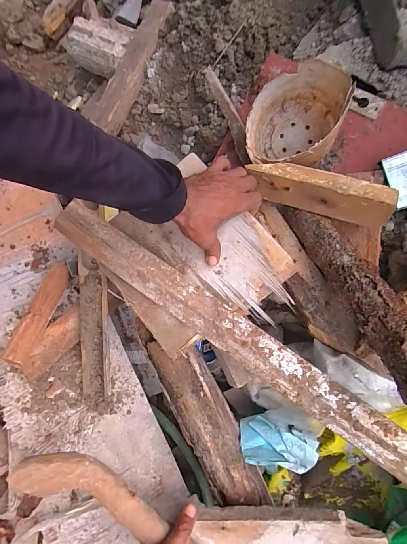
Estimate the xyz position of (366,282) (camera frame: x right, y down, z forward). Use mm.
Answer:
(203, 14, 367)

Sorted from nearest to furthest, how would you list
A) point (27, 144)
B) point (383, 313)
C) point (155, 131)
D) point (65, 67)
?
point (27, 144), point (383, 313), point (155, 131), point (65, 67)

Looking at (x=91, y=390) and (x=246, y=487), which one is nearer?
(x=246, y=487)

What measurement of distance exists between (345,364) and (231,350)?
0.161 m

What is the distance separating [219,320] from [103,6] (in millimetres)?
946

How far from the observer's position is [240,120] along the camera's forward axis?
1.688 ft

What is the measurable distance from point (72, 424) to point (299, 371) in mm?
389

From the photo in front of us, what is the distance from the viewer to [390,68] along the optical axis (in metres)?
0.444

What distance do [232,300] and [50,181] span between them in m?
0.270

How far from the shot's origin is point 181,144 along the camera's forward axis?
665 mm

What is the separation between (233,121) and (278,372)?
0.418 meters

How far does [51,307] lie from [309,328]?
1.439 feet

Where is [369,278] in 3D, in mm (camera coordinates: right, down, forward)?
(206, 9, 368)

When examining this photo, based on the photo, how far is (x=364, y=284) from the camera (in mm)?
367

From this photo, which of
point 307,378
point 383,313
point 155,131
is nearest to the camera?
point 383,313

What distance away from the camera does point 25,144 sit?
0.771 ft

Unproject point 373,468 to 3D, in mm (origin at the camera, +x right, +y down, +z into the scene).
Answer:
(245, 282, 427)

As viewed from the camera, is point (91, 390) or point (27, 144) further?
point (91, 390)

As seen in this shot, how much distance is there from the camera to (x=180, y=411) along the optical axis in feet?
1.444

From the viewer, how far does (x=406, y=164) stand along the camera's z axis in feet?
1.353

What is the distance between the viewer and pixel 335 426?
377 millimetres

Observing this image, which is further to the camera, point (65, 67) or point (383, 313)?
point (65, 67)

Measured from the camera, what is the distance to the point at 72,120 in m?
0.248
